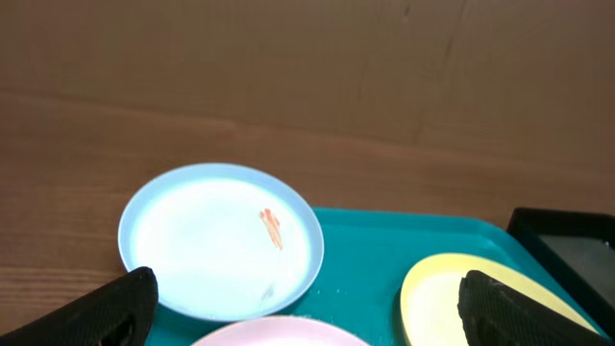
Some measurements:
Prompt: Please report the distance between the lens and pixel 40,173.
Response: 36.5 centimetres

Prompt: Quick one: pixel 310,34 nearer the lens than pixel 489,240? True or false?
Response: false

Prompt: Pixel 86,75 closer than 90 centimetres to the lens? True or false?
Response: true

